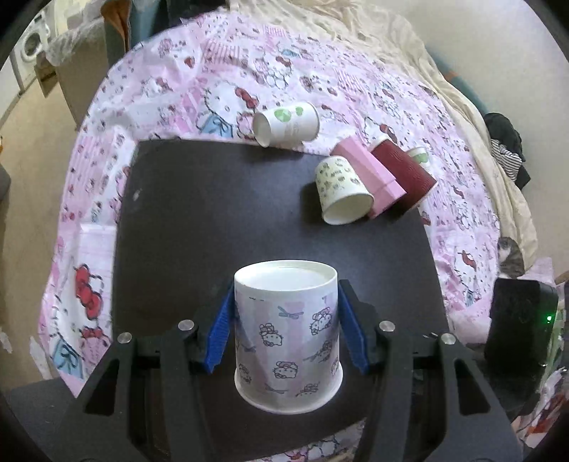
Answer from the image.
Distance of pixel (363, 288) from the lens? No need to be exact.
I'd say 27 cm.
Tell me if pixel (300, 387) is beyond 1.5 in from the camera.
Yes.
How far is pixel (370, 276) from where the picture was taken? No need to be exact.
28 cm, roughly.
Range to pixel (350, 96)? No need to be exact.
That's 45 cm.
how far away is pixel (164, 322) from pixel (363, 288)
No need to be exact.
Best guess: 24 cm.
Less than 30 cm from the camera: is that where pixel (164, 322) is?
Yes.
